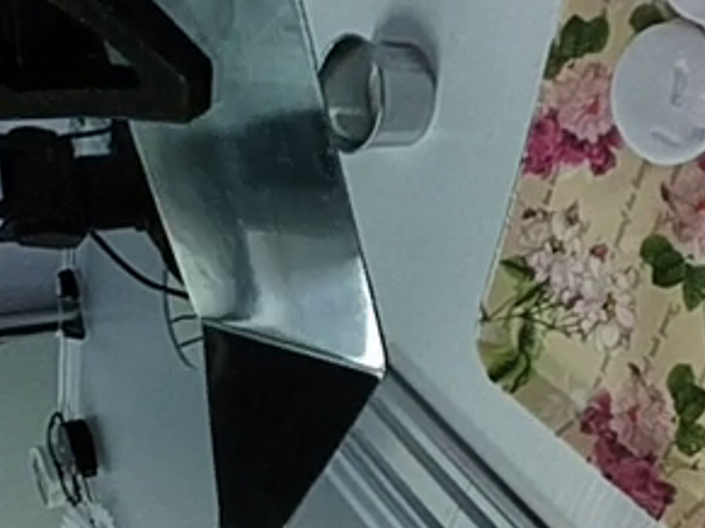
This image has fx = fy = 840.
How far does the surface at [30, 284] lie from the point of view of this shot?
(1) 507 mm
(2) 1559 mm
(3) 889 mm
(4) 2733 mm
(3) 889 mm
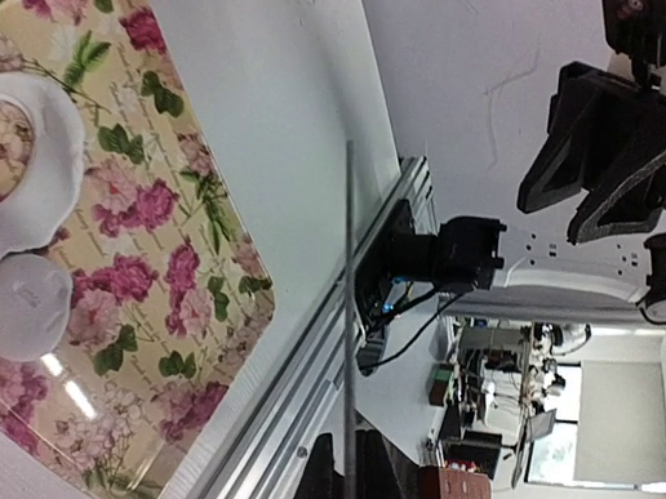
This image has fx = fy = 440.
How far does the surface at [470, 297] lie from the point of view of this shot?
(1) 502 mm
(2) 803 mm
(2) 803 mm
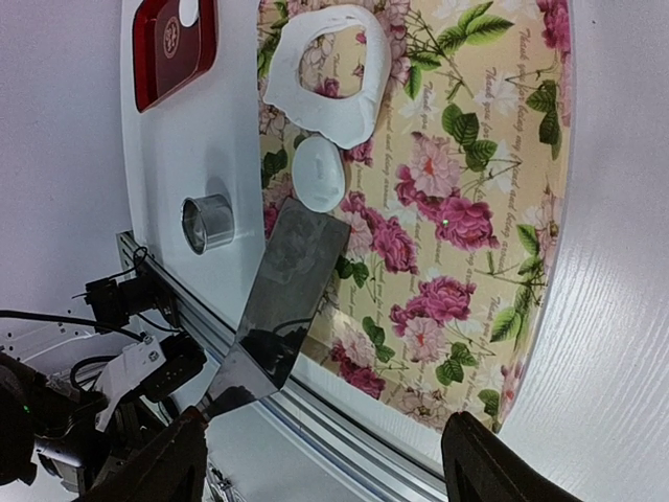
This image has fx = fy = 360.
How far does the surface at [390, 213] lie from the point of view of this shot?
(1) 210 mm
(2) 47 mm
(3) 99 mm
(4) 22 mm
(1) 210 mm
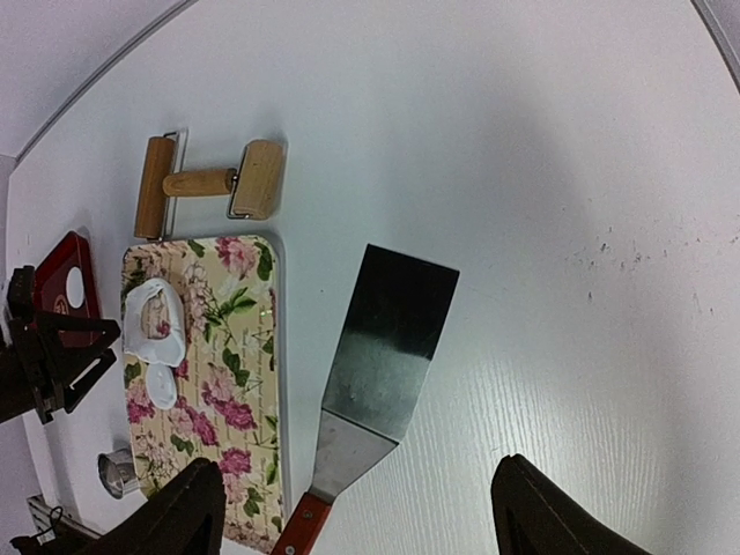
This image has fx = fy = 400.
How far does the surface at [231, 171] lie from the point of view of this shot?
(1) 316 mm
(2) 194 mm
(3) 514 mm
(1) 316 mm
